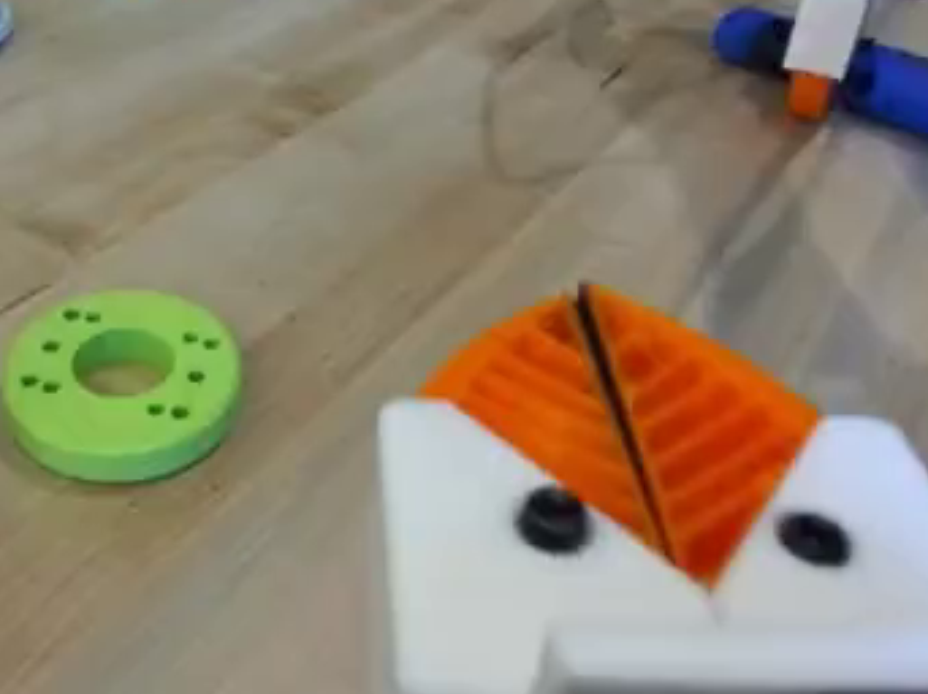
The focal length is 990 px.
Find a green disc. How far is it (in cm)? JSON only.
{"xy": [107, 437], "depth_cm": 34.4}
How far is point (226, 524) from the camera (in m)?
0.34
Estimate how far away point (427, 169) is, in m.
0.53
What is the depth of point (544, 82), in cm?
62.3
